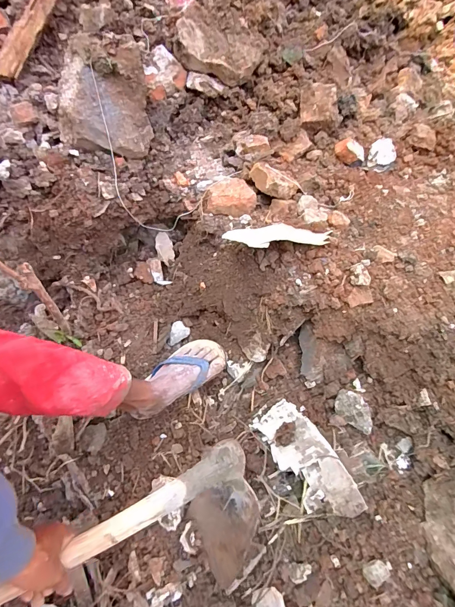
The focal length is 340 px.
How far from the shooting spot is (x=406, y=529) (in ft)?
2.007

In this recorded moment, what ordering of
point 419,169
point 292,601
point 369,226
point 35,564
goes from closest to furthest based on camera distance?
1. point 35,564
2. point 292,601
3. point 369,226
4. point 419,169

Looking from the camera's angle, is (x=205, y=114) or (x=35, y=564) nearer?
(x=35, y=564)

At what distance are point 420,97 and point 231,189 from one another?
2.948 ft

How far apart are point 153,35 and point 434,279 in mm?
947

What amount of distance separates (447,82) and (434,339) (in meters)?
1.290

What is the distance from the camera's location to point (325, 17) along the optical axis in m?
1.135

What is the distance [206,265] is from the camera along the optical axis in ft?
2.703

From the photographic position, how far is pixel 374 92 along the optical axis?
3.727ft

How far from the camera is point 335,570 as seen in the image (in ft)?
2.122

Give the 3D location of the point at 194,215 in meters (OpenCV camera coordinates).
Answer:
(-0.084, -0.224, 0.863)

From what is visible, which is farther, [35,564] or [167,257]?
[167,257]

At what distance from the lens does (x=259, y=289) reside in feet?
2.481

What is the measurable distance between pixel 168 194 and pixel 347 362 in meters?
0.630

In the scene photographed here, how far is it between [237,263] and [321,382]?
0.332 meters

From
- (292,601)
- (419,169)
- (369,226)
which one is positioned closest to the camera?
(292,601)

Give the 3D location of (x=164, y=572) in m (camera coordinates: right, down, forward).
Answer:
(-0.125, 0.534, 0.671)

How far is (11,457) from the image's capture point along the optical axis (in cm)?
87.4

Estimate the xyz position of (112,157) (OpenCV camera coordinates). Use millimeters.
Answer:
(-295, -374, 866)

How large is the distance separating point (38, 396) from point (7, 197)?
0.648 meters

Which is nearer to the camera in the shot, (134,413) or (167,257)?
(134,413)

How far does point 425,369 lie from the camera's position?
0.672 m

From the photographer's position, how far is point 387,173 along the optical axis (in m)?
0.883
